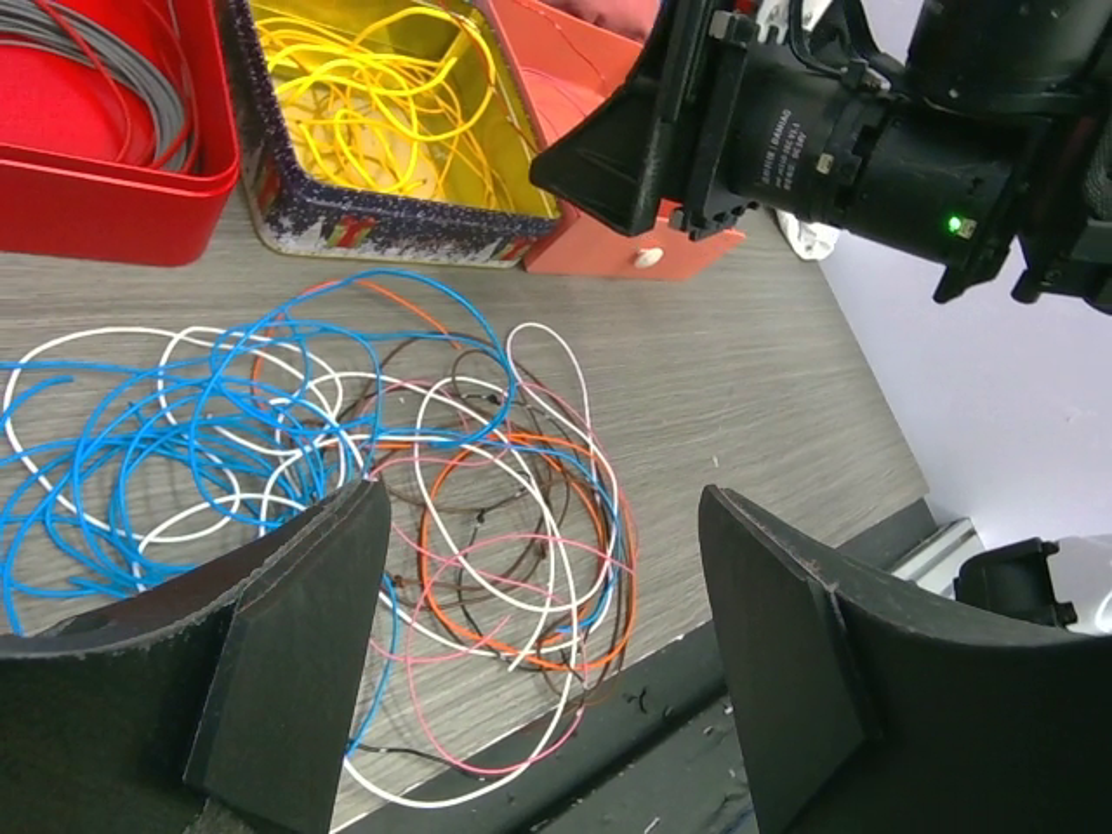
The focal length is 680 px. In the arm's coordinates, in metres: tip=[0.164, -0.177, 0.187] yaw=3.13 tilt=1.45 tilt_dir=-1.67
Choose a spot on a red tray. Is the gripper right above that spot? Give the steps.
Red tray: pixel (79, 204)
Where the gripper would land: (278, 653)
Offset right in the image ~ -0.117 m
Offset up in the image ~ 0.141 m
Image right, in the arm's axes = (cos(yaw), sin(yaw)) = (cos(3.13), sin(3.13)) = (-1.000, 0.012)
Image up, in the arm's axes = (-sin(yaw), cos(yaw)) = (-0.012, -1.000)
Move = offset right * image right + offset up * image up = -0.117 * (-1.000, 0.012) + 0.141 * (-0.012, -1.000) = (0.115, -0.142) m
New position = tip + move = (0.164, -0.177) + (0.115, -0.142) = (0.279, -0.319) m
Length of the move = sqrt(0.115**2 + (-0.142)**2) = 0.183 m
Lined up (within 0.02 m)? 0.183 >= 0.02, so no
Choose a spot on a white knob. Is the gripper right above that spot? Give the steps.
White knob: pixel (647, 259)
Where the gripper would land: (278, 653)
Offset right in the image ~ 0.191 m
Offset up in the image ~ 0.291 m
Image right, in the arm's axes = (cos(yaw), sin(yaw)) = (cos(3.13), sin(3.13)) = (-1.000, 0.012)
Image up, in the arm's axes = (-sin(yaw), cos(yaw)) = (-0.012, -1.000)
Move = offset right * image right + offset up * image up = 0.191 * (-1.000, 0.012) + 0.291 * (-0.012, -1.000) = (-0.194, -0.289) m
New position = tip + move = (0.164, -0.177) + (-0.194, -0.289) = (-0.030, -0.466) m
Length of the move = sqrt((-0.194)**2 + (-0.289)**2) = 0.348 m
Lined up (within 0.02 m)? 0.348 >= 0.02, so no
